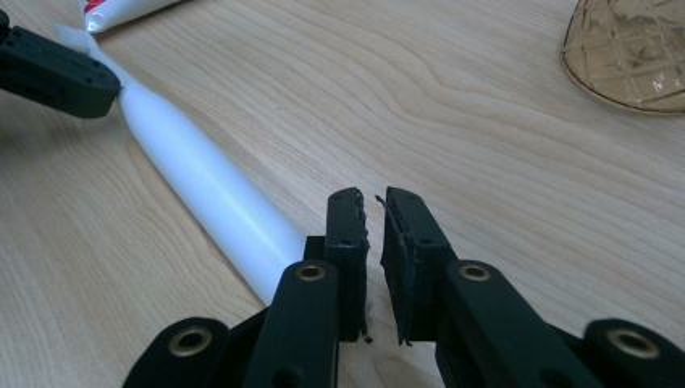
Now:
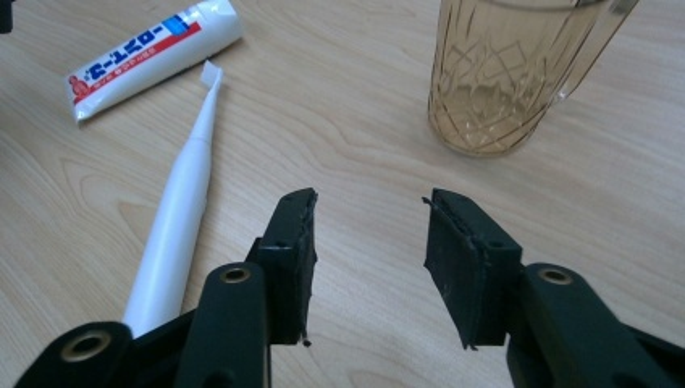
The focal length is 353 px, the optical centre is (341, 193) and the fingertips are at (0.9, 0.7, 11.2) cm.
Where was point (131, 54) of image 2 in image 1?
out of view
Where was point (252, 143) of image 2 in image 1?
[307, 75]
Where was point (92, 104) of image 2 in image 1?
[105, 14]
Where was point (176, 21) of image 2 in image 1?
out of view
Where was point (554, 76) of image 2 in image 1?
out of view
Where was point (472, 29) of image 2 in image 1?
out of view
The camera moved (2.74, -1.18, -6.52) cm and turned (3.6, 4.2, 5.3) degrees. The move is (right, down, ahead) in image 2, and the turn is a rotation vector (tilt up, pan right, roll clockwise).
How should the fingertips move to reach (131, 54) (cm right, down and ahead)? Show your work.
Same point in image 1: out of view, so can't triangulate
Depth by eye: about 27.6 cm
Right of the camera: about -16.6 cm
Down from the camera: about -11.0 cm
Offset = (right, down, depth) - fingertips = (-16.6, -11.0, 27.6) - (0.9, 0.7, 11.2) = (-17.5, -11.7, 16.4) cm
Between the fingers? no
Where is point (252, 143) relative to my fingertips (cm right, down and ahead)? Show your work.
Same point in image 1: (307, 75)
Lens distortion: small
With the camera's turn undone = (307, 75) rotated by (-3.6, -4.2, -5.3) degrees = (272, 103)
Shift in y = 103 - 143 = -40 px
Pixels from centre = 103 - 193 = -90 px
Depth = (focal length * move down - pixels from centre * move ahead) / shift = (353 * (-1.18) - (-90) * (-6.52)) / (-40) = (-416.54 - 586.8) / (-40) = -1003.34 / (-40) = 25.1 cm
Right of the camera = (x - centre x) * depth / focal length = (252 - 341) * 25.1 / 353 = -6.3 cm
Down from the camera = (y - centre y) * depth / focal length = (143 - 193) * 25.1 / 353 = -3.6 cm
Offset = (right, down, depth) - fingertips = (-6.3, -3.6, 25.1) - (0.9, 0.7, 11.2) = (-7.2, -4.3, 13.9) cm
Between the fingers? no
